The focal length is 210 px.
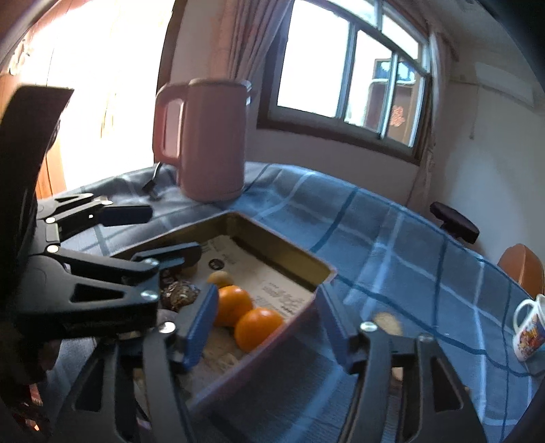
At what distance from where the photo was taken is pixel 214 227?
24.9 cm

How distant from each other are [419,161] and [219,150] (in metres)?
2.328

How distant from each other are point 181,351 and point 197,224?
176mm

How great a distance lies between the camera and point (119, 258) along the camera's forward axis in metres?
0.162

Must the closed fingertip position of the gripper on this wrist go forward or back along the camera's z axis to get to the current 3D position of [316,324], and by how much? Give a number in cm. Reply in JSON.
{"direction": "forward", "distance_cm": 5.4}

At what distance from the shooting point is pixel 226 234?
0.271m

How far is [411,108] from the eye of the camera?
1.487 m

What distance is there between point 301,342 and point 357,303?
86mm

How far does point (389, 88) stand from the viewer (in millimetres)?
1223

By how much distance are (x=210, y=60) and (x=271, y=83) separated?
35.5 centimetres

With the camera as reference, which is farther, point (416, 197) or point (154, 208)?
point (416, 197)

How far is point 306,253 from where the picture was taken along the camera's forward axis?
204 mm

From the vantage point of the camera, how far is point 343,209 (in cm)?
35.5

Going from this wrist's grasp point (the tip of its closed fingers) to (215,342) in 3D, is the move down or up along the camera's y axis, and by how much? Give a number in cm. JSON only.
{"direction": "down", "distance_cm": 5.5}

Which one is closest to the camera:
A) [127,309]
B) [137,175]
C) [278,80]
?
[127,309]

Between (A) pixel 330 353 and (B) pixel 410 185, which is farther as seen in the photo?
(B) pixel 410 185

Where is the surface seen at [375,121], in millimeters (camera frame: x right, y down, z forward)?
(946, -960, 1429)

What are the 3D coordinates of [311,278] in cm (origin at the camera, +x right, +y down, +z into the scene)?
(4.8, 4.8, 21.2)

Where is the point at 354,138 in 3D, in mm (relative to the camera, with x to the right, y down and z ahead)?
(646, -692, 1308)

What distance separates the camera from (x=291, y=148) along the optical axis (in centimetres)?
118.9

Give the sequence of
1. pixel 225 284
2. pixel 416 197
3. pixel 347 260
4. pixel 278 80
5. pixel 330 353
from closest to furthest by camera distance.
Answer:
pixel 330 353 < pixel 225 284 < pixel 347 260 < pixel 278 80 < pixel 416 197

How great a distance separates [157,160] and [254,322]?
358 millimetres

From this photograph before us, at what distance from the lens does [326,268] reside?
0.628ft

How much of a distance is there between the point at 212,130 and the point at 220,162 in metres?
0.062

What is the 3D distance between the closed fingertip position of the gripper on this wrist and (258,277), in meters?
0.101

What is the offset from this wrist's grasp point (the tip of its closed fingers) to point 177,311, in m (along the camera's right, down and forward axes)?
(-0.075, 0.029, 0.024)

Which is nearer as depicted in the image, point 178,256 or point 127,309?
point 127,309
